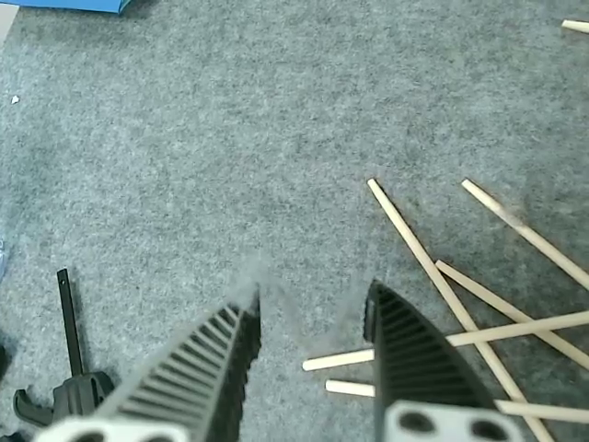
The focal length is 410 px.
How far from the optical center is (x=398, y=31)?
0.270 m

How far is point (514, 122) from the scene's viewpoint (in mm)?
237

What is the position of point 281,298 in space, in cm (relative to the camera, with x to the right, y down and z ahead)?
(-0.8, 4.5, 24.7)

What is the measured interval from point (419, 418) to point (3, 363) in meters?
0.314

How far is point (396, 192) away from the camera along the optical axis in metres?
0.244

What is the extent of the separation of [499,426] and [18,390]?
11.96 inches

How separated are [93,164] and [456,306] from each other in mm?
266

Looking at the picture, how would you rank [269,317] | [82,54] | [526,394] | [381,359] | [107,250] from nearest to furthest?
[381,359]
[526,394]
[269,317]
[107,250]
[82,54]

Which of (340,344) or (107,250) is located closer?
(340,344)

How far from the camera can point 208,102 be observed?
297 millimetres

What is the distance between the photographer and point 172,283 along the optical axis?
10.58 inches

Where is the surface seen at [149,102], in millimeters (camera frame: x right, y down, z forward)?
(-108, -90, 311)

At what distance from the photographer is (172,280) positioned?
0.269 metres

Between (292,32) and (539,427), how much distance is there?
276mm

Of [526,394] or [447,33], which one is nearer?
[526,394]

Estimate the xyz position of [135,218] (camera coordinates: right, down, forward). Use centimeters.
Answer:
(-11.0, -0.3, 28.9)

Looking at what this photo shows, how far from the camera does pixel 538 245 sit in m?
0.215

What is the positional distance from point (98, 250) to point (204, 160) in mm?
97

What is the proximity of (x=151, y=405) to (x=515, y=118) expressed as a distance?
239 millimetres

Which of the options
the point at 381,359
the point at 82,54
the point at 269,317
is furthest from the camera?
the point at 82,54

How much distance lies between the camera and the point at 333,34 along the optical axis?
283mm

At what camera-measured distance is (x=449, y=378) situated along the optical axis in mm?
87

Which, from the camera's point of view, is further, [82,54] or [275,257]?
[82,54]
